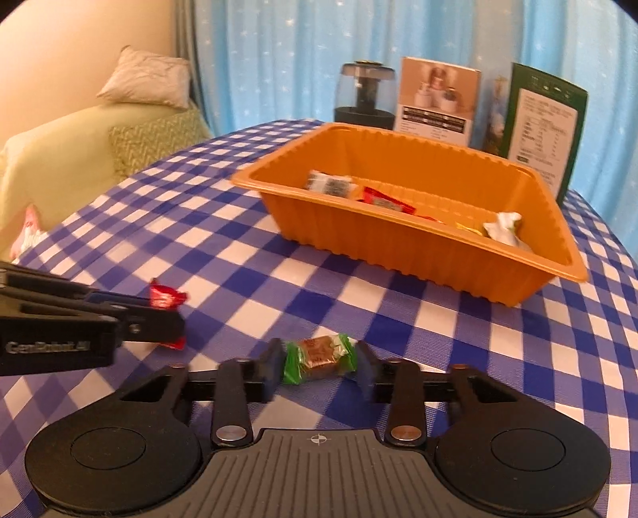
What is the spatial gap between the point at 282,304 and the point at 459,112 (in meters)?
0.43

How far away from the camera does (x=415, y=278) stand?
22.8 centimetres

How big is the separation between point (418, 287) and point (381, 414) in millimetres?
110

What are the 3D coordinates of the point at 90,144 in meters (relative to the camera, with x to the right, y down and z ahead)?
(-0.921, -0.534, 0.865)

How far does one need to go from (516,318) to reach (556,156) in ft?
0.96

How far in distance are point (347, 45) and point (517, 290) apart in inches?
34.64

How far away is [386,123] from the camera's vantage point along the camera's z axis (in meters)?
0.51

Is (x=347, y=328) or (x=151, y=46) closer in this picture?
(x=347, y=328)

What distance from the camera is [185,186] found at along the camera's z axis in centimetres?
36.4

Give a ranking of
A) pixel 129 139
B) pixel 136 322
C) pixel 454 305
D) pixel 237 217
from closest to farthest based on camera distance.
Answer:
pixel 136 322 < pixel 454 305 < pixel 237 217 < pixel 129 139

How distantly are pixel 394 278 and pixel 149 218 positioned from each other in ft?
0.88

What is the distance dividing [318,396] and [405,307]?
9.1 centimetres

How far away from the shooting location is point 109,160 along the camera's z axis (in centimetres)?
96.3

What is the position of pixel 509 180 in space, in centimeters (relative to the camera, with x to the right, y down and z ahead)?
(22.5, -11.2, 28.6)

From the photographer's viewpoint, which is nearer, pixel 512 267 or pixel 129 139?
pixel 512 267

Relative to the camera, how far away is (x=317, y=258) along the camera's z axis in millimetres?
245

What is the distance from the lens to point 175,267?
0.768ft

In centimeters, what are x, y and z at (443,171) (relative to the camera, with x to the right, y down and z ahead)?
(15.0, -12.5, 31.9)

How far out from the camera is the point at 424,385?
0.266ft

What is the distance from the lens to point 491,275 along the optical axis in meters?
0.18

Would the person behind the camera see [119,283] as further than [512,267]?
Yes

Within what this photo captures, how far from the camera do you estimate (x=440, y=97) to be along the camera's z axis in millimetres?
398

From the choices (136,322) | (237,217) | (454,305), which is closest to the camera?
(136,322)
